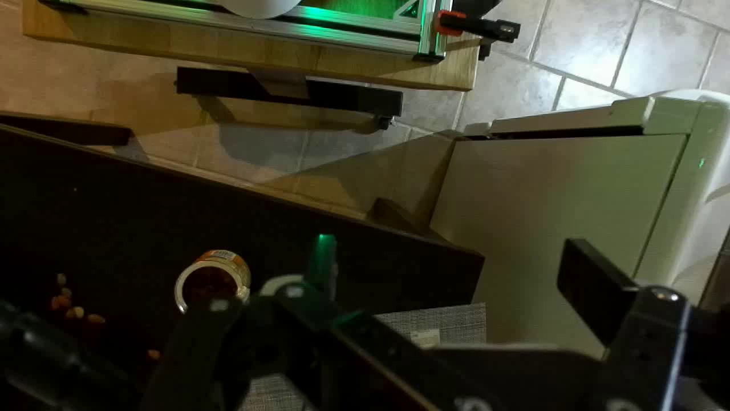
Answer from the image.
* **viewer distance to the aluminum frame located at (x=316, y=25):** 0.55 m.
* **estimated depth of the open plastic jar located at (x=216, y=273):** 0.57 m.
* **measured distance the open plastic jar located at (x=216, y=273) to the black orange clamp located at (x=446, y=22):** 0.45 m.
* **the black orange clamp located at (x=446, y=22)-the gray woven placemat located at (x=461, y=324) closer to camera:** The black orange clamp.
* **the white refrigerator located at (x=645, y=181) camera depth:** 0.61 m.
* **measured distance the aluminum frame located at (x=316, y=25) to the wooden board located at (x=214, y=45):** 0.14 m.
